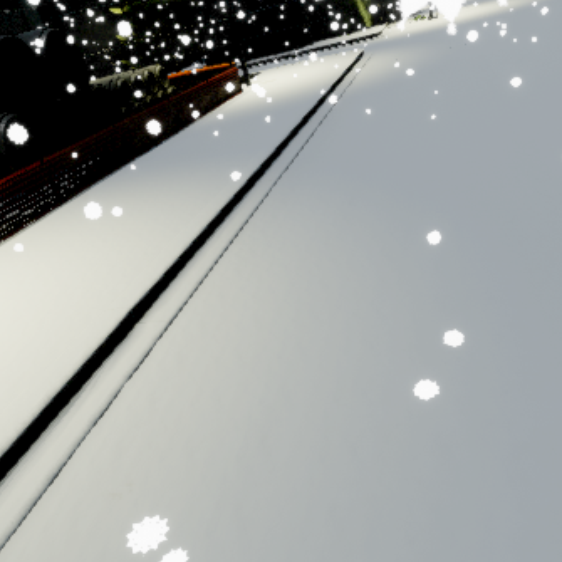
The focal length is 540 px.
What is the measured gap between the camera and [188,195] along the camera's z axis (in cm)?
1002

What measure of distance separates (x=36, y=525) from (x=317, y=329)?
2.86 metres

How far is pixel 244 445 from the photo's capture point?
401 centimetres

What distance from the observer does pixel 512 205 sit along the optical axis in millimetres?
6787

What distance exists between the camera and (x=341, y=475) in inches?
137

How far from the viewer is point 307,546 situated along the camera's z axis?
10.1ft

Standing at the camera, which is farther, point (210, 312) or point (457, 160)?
point (457, 160)

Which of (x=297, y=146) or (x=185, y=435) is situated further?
(x=297, y=146)

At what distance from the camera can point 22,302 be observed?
7.16 meters

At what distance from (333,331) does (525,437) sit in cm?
213

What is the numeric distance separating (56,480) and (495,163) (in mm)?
7428

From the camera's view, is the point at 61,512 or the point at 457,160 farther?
the point at 457,160

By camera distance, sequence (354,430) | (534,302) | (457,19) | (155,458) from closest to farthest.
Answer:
(354,430) → (155,458) → (534,302) → (457,19)

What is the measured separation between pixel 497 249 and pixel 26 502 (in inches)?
200

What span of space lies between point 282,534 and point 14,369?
11.8 feet

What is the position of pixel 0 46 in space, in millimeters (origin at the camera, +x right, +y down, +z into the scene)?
(-7552, -6278, 15452)

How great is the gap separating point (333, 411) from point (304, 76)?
68.2ft

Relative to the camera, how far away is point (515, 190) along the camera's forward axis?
284 inches

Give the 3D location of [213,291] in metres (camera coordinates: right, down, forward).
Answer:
(-0.82, 0.15, 6.70)

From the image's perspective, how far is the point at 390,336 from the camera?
4.84 meters

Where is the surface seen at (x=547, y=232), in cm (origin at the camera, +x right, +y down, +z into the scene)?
(297, -52, 589)

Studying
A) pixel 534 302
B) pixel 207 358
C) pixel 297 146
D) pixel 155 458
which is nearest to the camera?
pixel 155 458

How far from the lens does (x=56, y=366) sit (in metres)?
5.24
